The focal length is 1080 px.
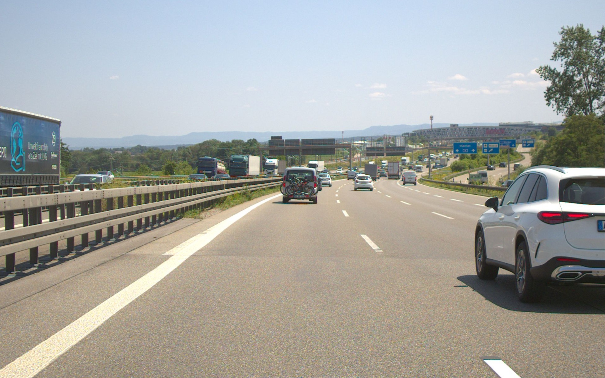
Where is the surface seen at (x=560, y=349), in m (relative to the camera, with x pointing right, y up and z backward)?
(2.30, -1.44, -9.57)

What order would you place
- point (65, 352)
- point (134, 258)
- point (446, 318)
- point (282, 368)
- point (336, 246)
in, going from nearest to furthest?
point (282, 368)
point (65, 352)
point (446, 318)
point (134, 258)
point (336, 246)

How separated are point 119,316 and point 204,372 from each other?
3.29 meters

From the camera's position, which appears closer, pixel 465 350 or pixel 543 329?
pixel 465 350

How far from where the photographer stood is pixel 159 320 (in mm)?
11108

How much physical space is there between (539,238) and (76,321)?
5278 millimetres

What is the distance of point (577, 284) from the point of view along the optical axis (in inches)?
427

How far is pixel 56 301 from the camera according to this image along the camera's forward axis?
12.5m

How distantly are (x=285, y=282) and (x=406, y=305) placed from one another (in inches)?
107

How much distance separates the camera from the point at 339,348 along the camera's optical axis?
9.41 m

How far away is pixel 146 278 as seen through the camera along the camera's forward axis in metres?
15.2

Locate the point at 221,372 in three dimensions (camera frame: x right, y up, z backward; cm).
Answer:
(-60, -141, -819)

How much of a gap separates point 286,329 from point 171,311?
6.07 feet

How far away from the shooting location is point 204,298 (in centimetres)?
1294

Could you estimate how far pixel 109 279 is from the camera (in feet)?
49.4

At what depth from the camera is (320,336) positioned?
10.1 meters

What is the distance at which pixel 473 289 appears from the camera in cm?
1439

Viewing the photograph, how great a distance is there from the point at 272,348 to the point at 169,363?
1.12 meters

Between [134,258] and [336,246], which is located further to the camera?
[336,246]

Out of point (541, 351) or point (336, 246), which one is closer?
point (541, 351)

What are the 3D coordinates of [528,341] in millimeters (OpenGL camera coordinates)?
(2098, -1430, -9916)

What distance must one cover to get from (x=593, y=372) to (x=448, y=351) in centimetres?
135

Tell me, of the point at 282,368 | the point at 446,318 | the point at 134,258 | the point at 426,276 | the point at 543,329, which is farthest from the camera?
the point at 134,258
